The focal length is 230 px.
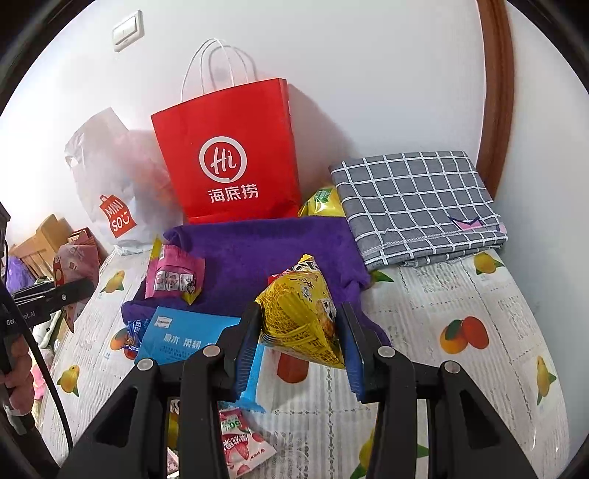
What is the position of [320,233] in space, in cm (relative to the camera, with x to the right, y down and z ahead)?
(3.6, -2.8, 38.0)

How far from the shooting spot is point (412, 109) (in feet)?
1.174

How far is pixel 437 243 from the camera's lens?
0.309 meters

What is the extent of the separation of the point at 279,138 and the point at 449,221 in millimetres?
326

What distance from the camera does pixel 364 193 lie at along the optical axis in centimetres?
38.3

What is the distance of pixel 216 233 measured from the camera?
1.354 feet

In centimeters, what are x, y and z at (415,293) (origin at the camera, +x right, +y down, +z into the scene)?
(16.4, 6.0, 28.8)

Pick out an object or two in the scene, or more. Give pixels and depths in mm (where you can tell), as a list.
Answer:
- fruit-print bedcover (479, 369)
- folded grey checked cloth (416, 203): 372 mm
- purple towel (265, 251): 383 mm
- yellow-green bag (324, 201): 402 mm
- pink packet (175, 275): 292 mm
- yellow snack packet (300, 313): 99 mm

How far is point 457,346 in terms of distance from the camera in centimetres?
21.3

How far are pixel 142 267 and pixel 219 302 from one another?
0.237 meters

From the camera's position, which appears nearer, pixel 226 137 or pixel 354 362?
pixel 354 362

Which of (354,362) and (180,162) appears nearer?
(354,362)

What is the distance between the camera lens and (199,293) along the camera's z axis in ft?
1.068

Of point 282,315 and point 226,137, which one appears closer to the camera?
point 282,315

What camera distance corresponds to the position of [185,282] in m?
0.297

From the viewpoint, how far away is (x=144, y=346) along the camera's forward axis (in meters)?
0.198

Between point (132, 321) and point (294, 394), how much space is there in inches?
10.59

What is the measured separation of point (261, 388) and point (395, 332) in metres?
0.168
